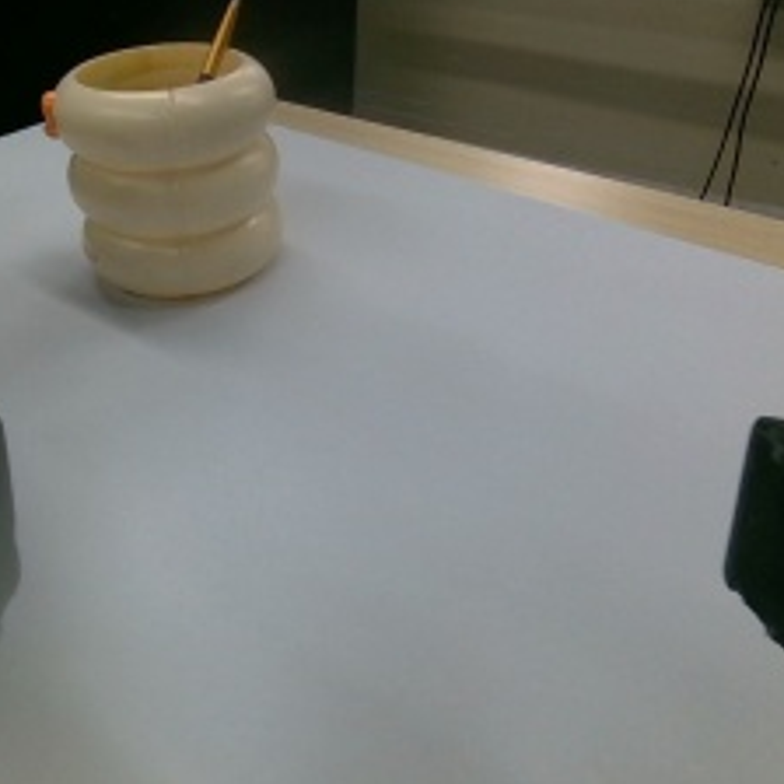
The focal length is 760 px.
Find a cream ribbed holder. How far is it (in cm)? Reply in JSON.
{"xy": [173, 169], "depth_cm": 32.9}
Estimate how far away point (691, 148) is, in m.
1.355
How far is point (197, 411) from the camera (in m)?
0.304
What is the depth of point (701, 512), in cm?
24.8
